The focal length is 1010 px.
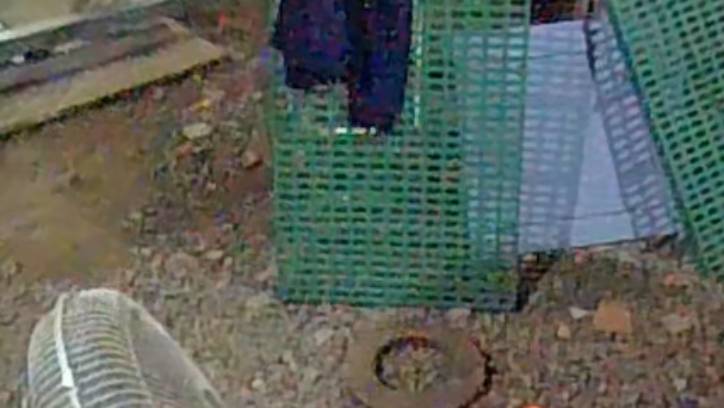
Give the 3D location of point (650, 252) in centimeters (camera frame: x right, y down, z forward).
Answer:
(54.5, 9.2, 190.0)

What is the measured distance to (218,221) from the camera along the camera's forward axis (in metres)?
2.162

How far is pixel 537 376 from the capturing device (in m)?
1.718

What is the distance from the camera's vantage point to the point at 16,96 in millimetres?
2645

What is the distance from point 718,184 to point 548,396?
1.811ft

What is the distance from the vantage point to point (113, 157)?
2.399m

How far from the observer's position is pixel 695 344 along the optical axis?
1.730 metres

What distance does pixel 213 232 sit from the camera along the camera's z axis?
2.137 metres

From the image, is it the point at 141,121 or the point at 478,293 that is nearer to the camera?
the point at 478,293

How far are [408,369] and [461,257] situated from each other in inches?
9.93

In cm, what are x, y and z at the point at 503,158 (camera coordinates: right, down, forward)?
(25.9, -8.2, 184.0)

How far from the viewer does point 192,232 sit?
2.138 meters

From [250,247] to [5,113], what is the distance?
36.09 inches

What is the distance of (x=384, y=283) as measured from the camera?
1.865 metres

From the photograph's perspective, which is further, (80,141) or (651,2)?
(80,141)

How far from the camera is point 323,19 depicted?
181.1 cm

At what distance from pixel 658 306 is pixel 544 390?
0.285 meters

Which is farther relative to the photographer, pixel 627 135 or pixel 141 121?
pixel 141 121

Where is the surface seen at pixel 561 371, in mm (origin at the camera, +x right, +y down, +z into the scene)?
(343, 288, 1724)

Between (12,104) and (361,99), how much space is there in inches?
46.68

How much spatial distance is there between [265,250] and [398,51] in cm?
50.1
